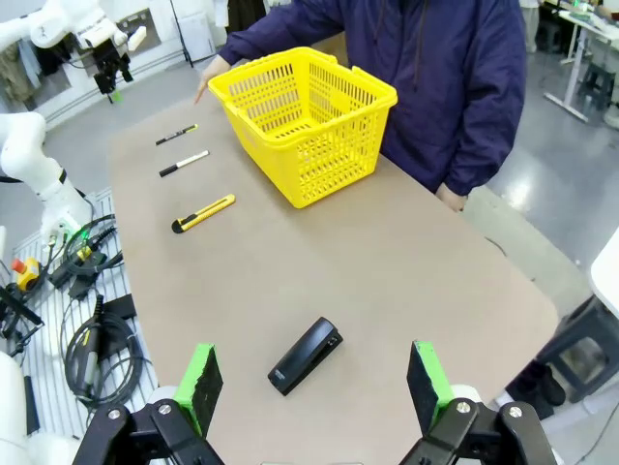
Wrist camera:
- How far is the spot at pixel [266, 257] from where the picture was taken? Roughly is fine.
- 61 centimetres
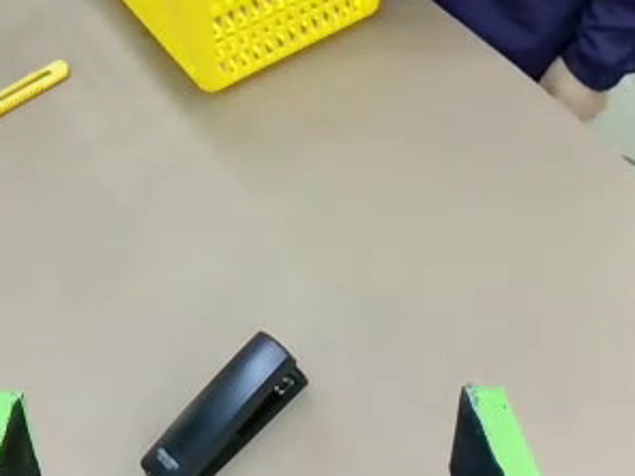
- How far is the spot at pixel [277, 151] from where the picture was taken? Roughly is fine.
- 62 centimetres
